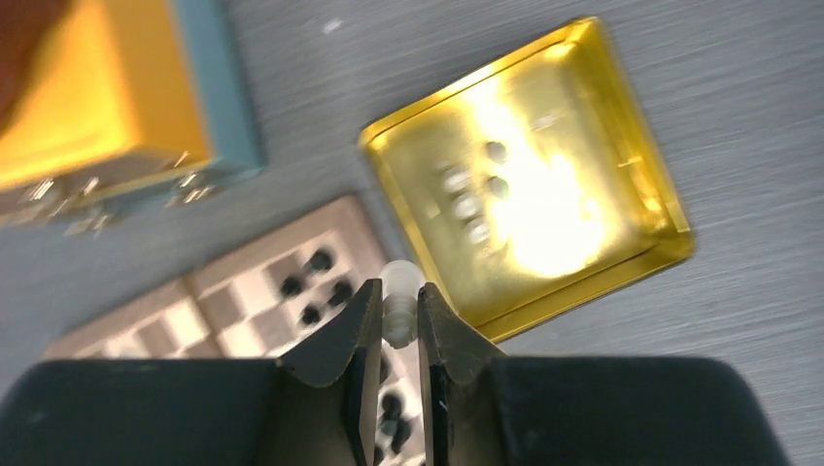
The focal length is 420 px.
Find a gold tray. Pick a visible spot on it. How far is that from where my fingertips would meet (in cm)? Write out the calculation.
Where the fingertips would meet: pixel (398, 289), depth ≈ 14.9 cm
Gold tray: pixel (585, 218), depth ≈ 31.8 cm
Forward = object depth − fingertip depth = 31.8 − 14.9 = 16.9 cm
Right of the fingertips ≈ 13.8 cm
Down from the fingertips ≈ -3.3 cm
Straight-line distance = √(forward² + right² + down²) = √(16.9² + 13.8² + (-3.3)²) = 22.1 cm
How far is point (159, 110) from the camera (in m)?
0.214
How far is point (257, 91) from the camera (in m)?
0.332
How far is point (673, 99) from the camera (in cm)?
30.7
